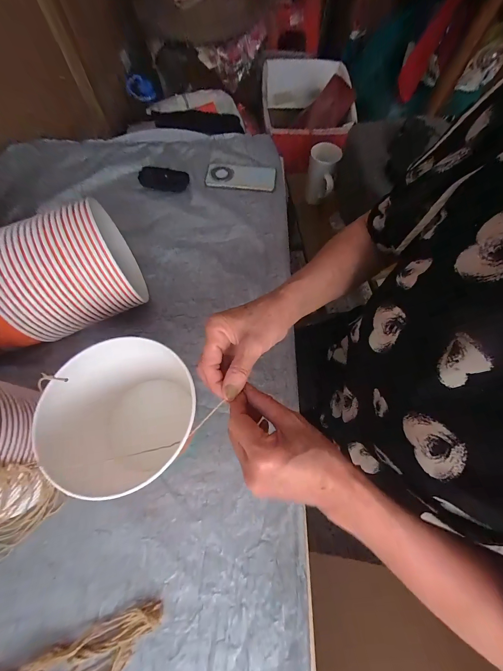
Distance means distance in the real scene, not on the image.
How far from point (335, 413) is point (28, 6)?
112.6 centimetres

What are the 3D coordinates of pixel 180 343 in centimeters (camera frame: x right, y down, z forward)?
(-12.2, 1.4, 45.2)

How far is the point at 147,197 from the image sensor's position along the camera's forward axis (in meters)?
0.581

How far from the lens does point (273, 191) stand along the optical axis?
0.612 metres

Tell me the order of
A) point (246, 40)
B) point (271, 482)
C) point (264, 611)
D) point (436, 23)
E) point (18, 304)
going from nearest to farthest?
1. point (271, 482)
2. point (264, 611)
3. point (18, 304)
4. point (246, 40)
5. point (436, 23)

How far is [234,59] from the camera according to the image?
1.034m

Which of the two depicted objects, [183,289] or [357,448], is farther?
[183,289]

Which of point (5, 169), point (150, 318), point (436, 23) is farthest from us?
point (436, 23)

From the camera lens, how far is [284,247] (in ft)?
1.763

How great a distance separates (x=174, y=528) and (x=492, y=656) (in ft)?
1.063

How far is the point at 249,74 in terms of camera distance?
1162 mm

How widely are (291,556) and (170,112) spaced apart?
126.8 cm

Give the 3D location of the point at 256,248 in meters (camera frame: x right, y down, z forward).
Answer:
(0.010, -0.177, 0.537)

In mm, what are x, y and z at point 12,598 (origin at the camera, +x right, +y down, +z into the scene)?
(-290, 318, 319)

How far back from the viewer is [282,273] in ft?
1.684

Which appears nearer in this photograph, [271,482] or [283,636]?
[271,482]

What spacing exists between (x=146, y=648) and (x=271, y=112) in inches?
71.04

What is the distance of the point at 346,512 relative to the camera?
0.238m

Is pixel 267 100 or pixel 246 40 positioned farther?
pixel 267 100

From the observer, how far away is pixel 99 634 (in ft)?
0.996

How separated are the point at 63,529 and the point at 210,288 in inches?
16.28

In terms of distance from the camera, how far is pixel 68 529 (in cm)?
34.5

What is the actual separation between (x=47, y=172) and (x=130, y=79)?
71.6cm
